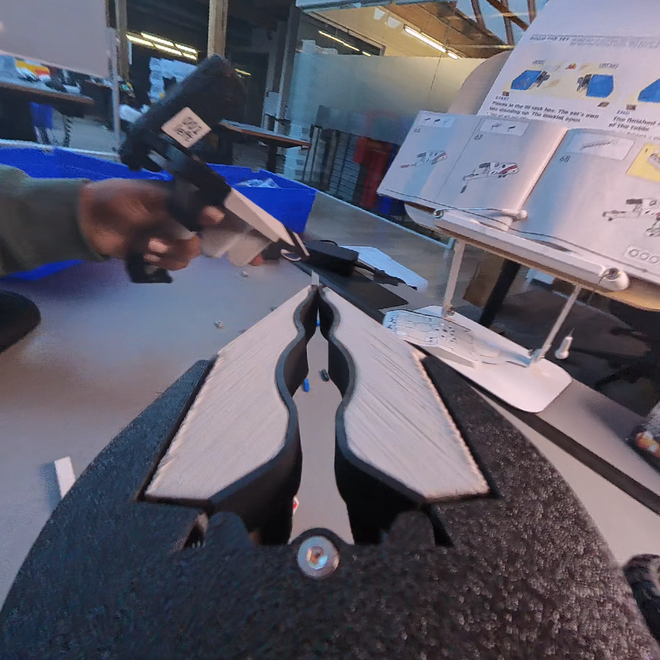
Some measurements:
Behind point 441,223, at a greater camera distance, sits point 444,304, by 0.1m.
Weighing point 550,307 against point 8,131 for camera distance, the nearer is point 8,131.
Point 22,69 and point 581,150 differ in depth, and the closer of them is point 581,150.
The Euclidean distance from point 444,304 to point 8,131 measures 3.1m.
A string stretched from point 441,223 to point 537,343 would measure 2.3m.
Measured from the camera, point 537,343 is 2.4m away.
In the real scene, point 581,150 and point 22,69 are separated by 3.9m, point to point.
